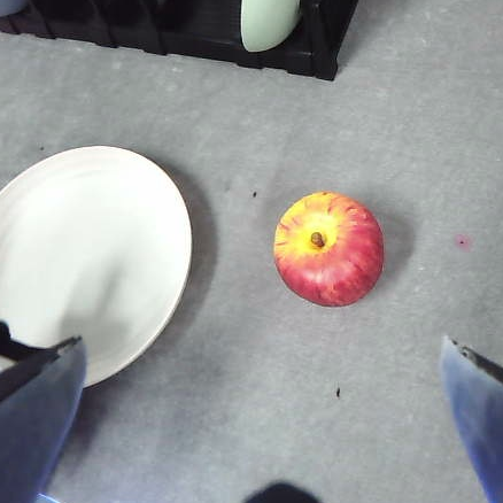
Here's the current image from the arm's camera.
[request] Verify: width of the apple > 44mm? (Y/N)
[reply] Y
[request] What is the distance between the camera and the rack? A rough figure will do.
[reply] 473mm
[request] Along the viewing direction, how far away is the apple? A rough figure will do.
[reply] 313mm
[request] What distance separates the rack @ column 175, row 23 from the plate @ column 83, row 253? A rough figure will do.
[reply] 224mm
